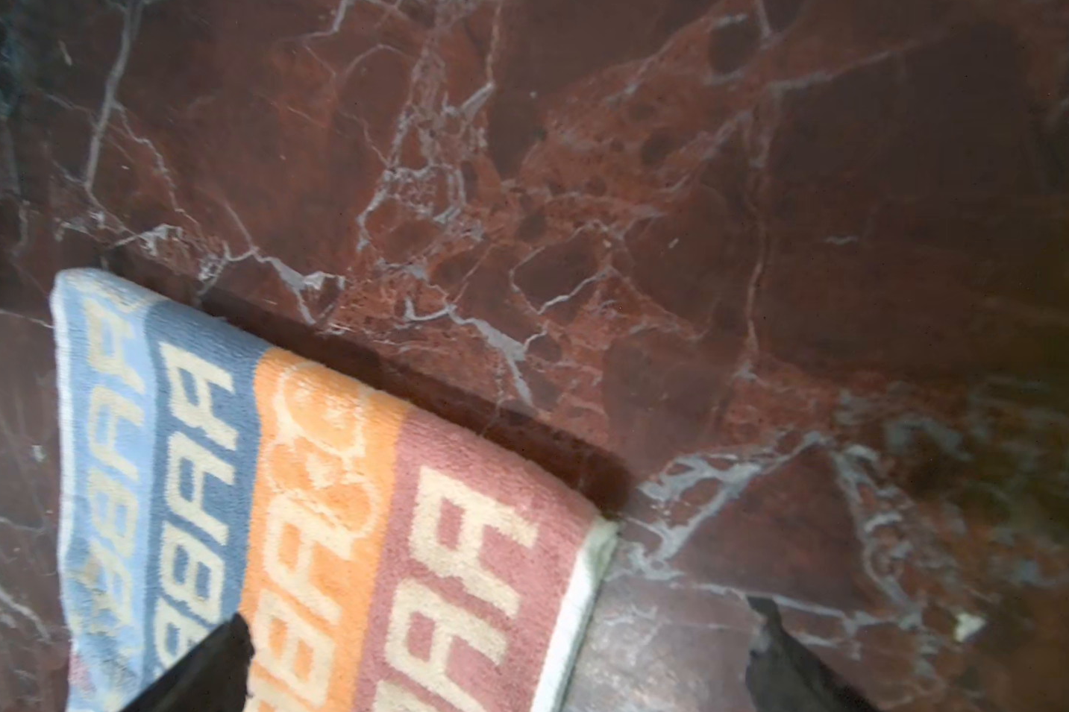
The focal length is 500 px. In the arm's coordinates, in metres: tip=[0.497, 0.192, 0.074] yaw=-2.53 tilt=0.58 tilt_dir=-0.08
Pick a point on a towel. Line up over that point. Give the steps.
Towel: at (273, 493)
Spot straight below the gripper: (565, 539)
Gap right in the image ≈ -0.120 m
Gap up in the image ≈ -0.010 m, after correcting for the viewing angle (in raw pixels, the point is above the landing spot)
Image right, in the arm's axes = (cos(yaw), sin(yaw)) = (cos(-2.53), sin(-2.53)) = (-0.819, -0.574)
Image up, in the arm's axes = (-sin(yaw), cos(yaw)) = (0.574, -0.819)
Move = gap right × image right + gap up × image up = -0.120 × (-0.819, -0.574) + (-0.010) × (0.574, -0.819) = (0.093, 0.077) m
New position = tip + move = (0.497, 0.192) + (0.093, 0.077) = (0.590, 0.269) m
Distance to move = √(0.093² + 0.077²) = 0.121 m
Lined up to begin with (within 0.02 m)? 0.121 ≥ 0.02, so no
